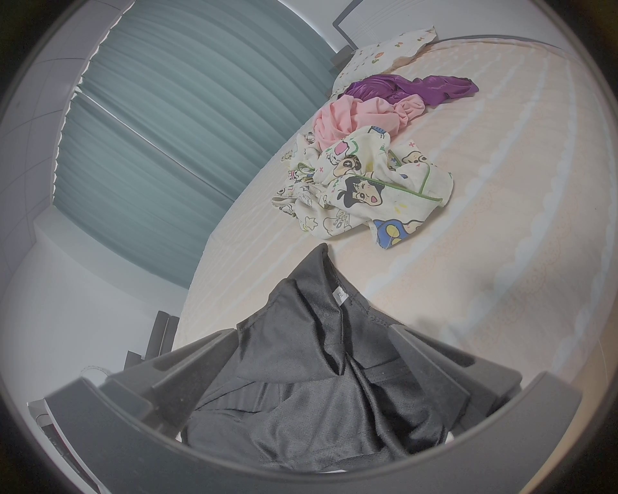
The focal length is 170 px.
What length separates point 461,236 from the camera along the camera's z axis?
11.6cm

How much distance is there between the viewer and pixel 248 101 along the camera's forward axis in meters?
1.07

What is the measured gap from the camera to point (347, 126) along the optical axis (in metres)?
0.22

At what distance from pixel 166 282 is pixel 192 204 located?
4.401 ft

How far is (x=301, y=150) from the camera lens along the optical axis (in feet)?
0.95

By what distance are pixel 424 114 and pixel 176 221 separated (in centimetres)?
213.1

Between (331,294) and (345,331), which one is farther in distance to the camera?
(331,294)

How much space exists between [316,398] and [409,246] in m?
0.17

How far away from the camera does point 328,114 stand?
0.748ft

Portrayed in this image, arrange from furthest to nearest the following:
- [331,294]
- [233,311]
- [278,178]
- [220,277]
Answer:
[278,178], [220,277], [233,311], [331,294]

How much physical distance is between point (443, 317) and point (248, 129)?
1.68m

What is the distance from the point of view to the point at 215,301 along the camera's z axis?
454 mm

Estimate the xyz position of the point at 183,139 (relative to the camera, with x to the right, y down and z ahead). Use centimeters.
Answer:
(-111.7, -96.1, 110.2)

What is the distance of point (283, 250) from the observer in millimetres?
315

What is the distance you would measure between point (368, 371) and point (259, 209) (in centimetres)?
58.3

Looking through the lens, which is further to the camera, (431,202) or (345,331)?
(345,331)

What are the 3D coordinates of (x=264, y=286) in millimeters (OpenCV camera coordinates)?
(-82, 72, 299)

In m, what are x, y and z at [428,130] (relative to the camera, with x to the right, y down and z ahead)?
(0.191, -0.187, 0.196)

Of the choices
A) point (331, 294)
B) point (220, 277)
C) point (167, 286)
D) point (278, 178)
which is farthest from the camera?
point (167, 286)

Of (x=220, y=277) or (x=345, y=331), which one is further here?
(x=220, y=277)

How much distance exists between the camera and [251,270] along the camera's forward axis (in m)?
0.37

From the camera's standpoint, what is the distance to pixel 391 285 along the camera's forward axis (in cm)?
14.5

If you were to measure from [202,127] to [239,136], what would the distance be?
0.34 m
